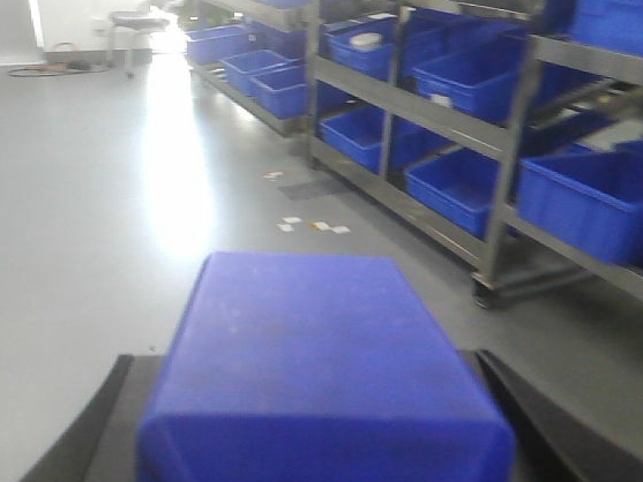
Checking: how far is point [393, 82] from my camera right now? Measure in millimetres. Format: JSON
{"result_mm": 2179}

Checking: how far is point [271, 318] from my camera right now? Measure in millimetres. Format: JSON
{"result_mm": 96}

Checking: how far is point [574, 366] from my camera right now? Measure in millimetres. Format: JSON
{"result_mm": 1675}

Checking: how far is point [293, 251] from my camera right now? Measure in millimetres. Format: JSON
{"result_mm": 2184}

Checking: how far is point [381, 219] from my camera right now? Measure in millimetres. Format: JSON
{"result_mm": 2446}

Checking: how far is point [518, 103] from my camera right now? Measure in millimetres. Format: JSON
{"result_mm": 1624}

